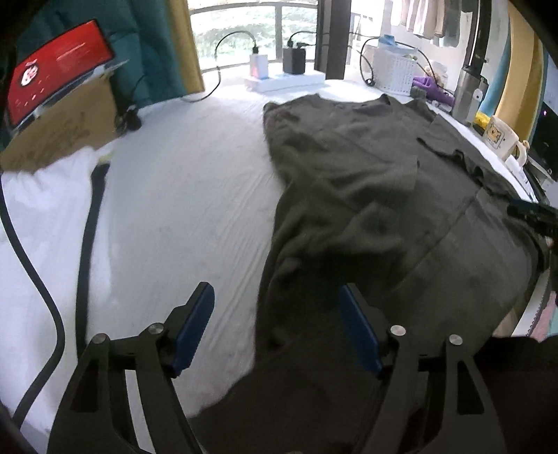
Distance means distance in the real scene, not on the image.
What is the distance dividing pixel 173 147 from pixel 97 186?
11.7 centimetres

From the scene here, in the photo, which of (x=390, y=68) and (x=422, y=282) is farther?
(x=390, y=68)

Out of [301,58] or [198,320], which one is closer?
[198,320]

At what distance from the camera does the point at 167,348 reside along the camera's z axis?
0.062m

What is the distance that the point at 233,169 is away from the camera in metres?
0.216

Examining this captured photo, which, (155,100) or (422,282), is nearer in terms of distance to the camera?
(422,282)

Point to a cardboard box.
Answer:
(59,133)

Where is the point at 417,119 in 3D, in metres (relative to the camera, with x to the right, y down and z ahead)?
(0.281, -0.221, 0.318)

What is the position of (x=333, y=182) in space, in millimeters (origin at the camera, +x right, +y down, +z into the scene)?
(54, -45, 196)

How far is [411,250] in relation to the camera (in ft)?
0.506

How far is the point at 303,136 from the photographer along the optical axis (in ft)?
0.780

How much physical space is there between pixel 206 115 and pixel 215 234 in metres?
0.249

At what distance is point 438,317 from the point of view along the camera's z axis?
12.0 cm

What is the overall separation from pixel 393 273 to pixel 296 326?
8.3 cm

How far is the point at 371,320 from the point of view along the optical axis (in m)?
0.076

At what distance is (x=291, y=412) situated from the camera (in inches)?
3.43

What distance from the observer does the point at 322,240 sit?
0.485 ft

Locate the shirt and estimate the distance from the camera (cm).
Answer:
(366, 196), 17.1 cm

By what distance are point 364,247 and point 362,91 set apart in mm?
453
